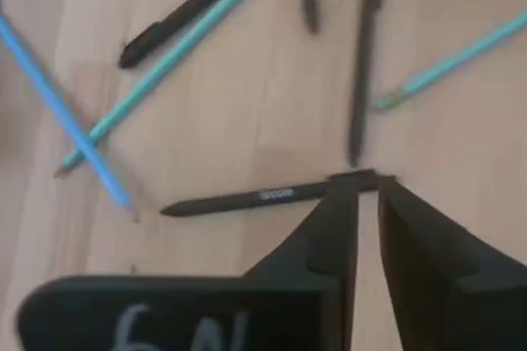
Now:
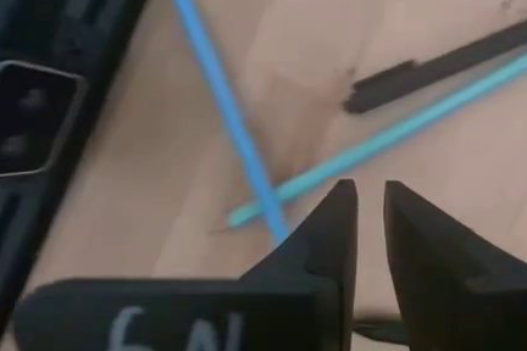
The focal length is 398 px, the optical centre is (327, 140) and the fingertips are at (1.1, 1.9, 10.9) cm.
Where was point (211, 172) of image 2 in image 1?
[46, 137]
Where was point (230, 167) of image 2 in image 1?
[57, 129]
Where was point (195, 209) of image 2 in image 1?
[41, 166]
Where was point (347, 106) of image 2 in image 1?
[123, 64]
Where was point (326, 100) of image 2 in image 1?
[111, 65]
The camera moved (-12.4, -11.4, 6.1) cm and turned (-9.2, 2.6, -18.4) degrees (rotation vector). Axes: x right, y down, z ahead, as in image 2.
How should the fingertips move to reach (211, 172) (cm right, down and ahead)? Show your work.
In image 1: (46, 137)
Lens distortion: small
Corrected for the turn = (46, 137) rotated by (9.2, -2.6, 18.4) degrees = (35, -26)
Shift in y = -26 - 172 = -198 px
Pixels from centre = -26 - 140 = -166 px
Depth = (focal length * move down - pixels from centre * move ahead) / shift = (398 * (-11.4) - (-166) * 6.1) / (-198) = (-4537.2 - (-1012.6)) / (-198) = -3524.6 / (-198) = 17.8 cm
Right of the camera = (x - centre x) * depth / focal length = (211 - 327) * 17.8 / 398 = -5.2 cm
Down from the camera = (y - centre y) * depth / focal length = (172 - 140) * 17.8 / 398 = 1.4 cm
From the fingertips = (right, down, depth) - fingertips = (-5.2, 1.4, 17.8) - (1.1, 1.9, 10.9) = (-6.3, -0.5, 6.9) cm
Between the fingers? no
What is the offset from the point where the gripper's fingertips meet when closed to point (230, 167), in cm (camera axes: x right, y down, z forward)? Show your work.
In image 1: (57, 129)
Lens distortion: small
Corrected for the turn = (57, 129) rotated by (9.2, -2.6, 18.4) degrees = (49, -31)
Shift in y = -31 - 167 = -198 px
Pixels from centre = -31 - 140 = -171 px
Depth = (focal length * move down - pixels from centre * move ahead) / shift = (398 * (-11.4) - (-171) * 6.1) / (-198) = (-4537.2 - (-1043.1)) / (-198) = -3494.1 / (-198) = 17.6 cm
Right of the camera = (x - centre x) * depth / focal length = (230 - 327) * 17.6 / 398 = -4.3 cm
Down from the camera = (y - centre y) * depth / focal length = (167 - 140) * 17.6 / 398 = 1.2 cm
From the fingertips = (right, down, depth) - fingertips = (-4.3, 1.2, 17.6) - (1.1, 1.9, 10.9) = (-5.4, -0.7, 6.7) cm
Between the fingers? no
